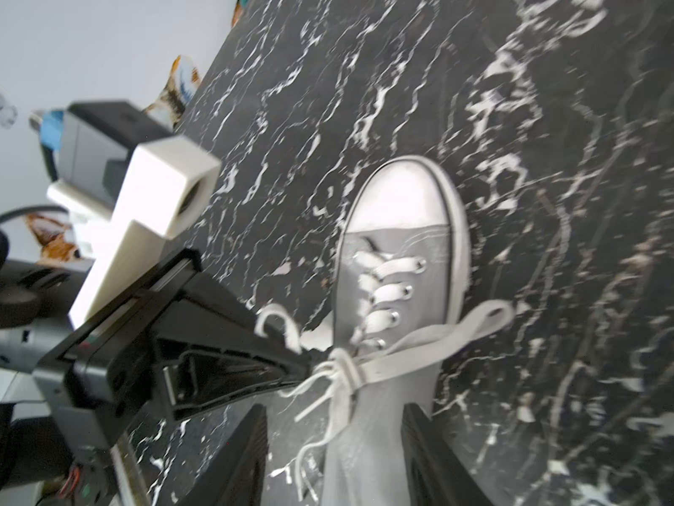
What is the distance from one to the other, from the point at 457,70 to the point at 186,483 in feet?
1.35

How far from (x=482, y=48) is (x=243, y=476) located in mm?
306

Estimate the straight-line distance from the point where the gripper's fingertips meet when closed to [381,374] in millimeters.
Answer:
50

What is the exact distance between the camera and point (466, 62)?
0.24m

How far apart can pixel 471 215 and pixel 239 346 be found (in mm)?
169

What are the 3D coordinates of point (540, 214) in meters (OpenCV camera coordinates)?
(0.128, -0.023, 0.179)

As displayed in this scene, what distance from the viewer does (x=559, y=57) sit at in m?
0.20

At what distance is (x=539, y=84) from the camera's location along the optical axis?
205 millimetres

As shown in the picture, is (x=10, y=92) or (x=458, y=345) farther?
(x=10, y=92)

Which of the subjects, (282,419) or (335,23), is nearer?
(282,419)

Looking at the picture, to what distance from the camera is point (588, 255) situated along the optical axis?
161mm

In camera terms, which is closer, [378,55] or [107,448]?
[107,448]

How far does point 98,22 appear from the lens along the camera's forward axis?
0.45m

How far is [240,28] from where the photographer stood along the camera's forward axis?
1.639 ft

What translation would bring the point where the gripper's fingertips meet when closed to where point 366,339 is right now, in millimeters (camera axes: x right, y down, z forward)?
(12, -7, 63)

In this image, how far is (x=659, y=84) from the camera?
0.558 feet

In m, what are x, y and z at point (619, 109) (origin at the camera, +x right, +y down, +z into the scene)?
(0.174, -0.083, 0.176)

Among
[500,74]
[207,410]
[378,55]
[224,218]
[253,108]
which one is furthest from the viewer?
[253,108]

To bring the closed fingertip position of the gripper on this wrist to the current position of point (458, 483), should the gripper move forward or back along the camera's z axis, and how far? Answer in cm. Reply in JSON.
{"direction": "back", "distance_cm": 3.0}

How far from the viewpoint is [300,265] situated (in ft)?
0.86

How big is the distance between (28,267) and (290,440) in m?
0.20

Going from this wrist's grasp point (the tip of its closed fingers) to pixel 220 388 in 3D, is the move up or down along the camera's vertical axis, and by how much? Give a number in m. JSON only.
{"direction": "down", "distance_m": 0.020}

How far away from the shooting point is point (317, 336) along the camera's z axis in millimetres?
230

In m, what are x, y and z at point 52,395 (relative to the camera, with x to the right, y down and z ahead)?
(-0.113, 0.053, 0.111)

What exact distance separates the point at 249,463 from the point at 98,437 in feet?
0.30

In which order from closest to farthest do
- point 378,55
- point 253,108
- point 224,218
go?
1. point 378,55
2. point 224,218
3. point 253,108

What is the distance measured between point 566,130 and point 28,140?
0.69 meters
